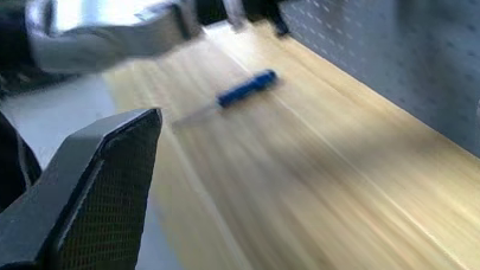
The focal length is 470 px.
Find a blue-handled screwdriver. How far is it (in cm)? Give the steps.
Location: (266, 78)
Endpoints: (175, 125), (275, 75)
Span in pixels = sqrt((275 - 175)^2 + (125 - 75)^2) = 112 px
Real span: about 15.1 cm
Depth = focal length * real span / span in pixels = 470 * 15.1 / 112 = 63.4 cm
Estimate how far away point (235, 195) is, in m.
0.462
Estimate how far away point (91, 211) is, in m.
0.067
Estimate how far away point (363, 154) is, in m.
0.478
